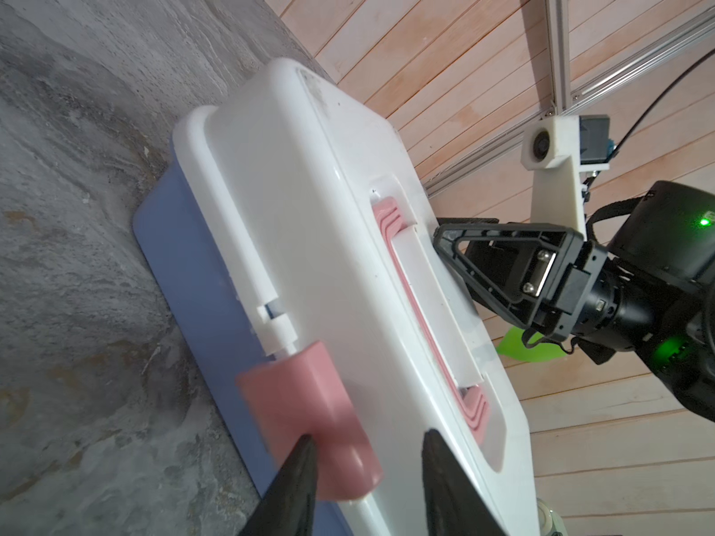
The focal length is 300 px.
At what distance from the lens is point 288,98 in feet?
0.381

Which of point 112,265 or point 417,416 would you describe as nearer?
point 417,416

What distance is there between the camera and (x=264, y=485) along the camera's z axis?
0.558 ft

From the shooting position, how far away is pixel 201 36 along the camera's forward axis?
29.8cm

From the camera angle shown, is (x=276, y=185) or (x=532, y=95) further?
(x=532, y=95)

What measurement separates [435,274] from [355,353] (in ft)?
0.249

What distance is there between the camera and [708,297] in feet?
0.660

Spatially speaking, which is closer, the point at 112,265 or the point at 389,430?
the point at 389,430

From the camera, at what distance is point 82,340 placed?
141 millimetres

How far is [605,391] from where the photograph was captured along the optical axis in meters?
0.587

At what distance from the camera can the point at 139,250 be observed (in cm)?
17.6

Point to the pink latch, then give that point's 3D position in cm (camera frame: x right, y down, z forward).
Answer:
(292,394), at (-2.1, 3.9, 9.9)

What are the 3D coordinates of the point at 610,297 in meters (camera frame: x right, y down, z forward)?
(0.195, 0.022, 0.223)

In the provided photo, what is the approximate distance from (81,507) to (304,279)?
4.72 inches

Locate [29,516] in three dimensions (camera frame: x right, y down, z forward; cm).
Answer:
(-11.7, 8.3, 11.0)

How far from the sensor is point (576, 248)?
0.185 m

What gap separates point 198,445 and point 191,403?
2.1cm

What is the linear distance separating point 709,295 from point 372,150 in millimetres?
255
